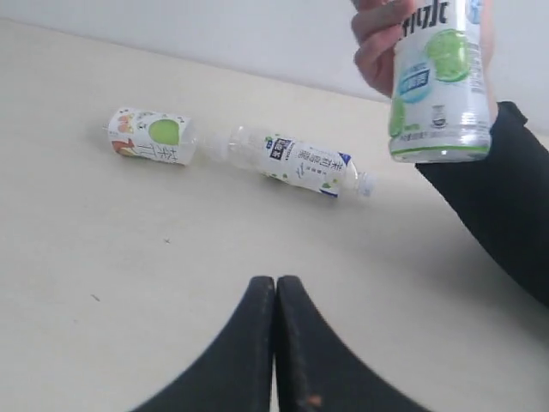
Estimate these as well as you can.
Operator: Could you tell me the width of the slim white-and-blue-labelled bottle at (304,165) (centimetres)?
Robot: 5.9
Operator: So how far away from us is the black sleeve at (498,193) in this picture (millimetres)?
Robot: 376
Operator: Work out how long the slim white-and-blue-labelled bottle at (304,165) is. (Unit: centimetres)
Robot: 24.3
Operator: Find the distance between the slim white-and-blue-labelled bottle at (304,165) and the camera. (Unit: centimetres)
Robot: 56.5
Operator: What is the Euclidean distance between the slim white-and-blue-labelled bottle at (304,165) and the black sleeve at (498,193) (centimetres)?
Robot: 24.9
